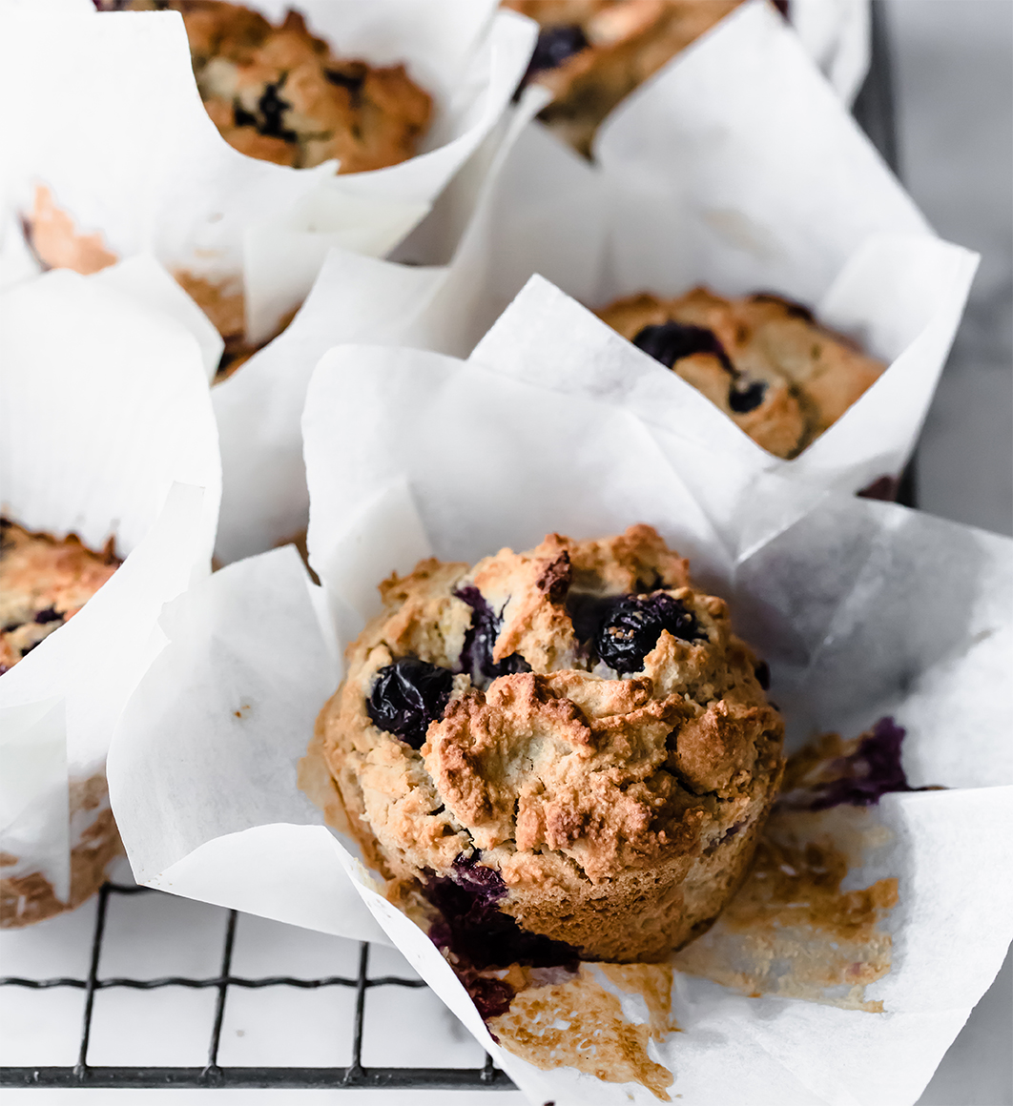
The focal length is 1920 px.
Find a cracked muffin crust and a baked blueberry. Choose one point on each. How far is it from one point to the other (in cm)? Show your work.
Cracked muffin crust: pixel (555, 751), depth ≈ 28.6 cm
Baked blueberry: pixel (642, 628), depth ≈ 29.7 cm
Difference across the image ≈ 2.2 cm
Depth difference = 29.7 − 28.6 = 1.1 cm
Distance = √(difference across the image² + depth difference²) = √(2.2² + 1.1²) = 2.5 cm
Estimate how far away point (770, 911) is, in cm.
31.0
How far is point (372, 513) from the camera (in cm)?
31.9
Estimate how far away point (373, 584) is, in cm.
32.4
